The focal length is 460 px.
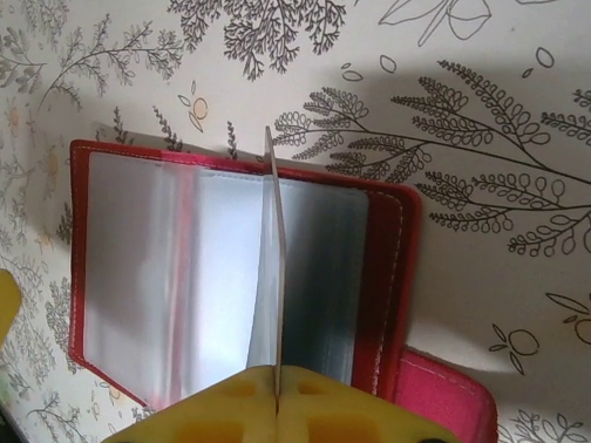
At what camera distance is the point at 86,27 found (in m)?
0.203

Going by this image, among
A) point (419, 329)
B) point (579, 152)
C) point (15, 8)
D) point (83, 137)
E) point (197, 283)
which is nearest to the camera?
point (579, 152)

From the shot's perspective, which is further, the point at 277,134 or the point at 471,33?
the point at 277,134

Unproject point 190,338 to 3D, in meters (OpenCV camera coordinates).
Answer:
(-0.038, 0.042, 0.164)

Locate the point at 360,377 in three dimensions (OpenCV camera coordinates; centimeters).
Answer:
(1.7, 4.1, 12.1)

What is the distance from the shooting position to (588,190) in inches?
3.57

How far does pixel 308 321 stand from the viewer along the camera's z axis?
12.9cm

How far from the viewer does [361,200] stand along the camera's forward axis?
116 mm

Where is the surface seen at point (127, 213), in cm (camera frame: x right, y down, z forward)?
(-6.9, -0.3, 18.4)

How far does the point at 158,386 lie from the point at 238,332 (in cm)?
5.8

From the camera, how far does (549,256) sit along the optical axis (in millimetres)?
96

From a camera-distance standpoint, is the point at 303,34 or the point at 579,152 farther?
the point at 303,34

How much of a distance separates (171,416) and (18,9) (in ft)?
0.892

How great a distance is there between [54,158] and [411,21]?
7.84 inches

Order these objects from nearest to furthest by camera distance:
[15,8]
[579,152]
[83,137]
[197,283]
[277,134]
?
1. [579,152]
2. [277,134]
3. [197,283]
4. [83,137]
5. [15,8]

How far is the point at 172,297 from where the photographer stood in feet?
0.556

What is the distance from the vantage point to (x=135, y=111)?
0.184m

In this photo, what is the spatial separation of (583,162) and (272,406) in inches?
2.91

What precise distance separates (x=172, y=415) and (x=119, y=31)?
0.169m

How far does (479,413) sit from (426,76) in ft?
0.256

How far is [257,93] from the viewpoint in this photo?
14.1cm

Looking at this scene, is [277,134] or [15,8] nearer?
[277,134]

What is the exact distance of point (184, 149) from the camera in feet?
0.544
